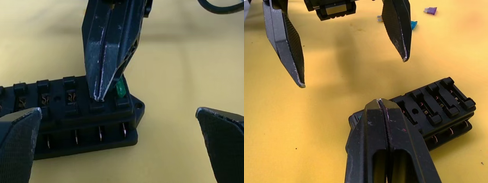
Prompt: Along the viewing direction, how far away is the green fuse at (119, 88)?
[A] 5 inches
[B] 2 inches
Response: A

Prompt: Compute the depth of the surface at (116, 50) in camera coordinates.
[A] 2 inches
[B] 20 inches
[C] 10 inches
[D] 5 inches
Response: D

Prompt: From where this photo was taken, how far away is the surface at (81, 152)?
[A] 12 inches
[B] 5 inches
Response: B

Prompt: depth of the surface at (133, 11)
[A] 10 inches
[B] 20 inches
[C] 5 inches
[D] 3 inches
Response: C

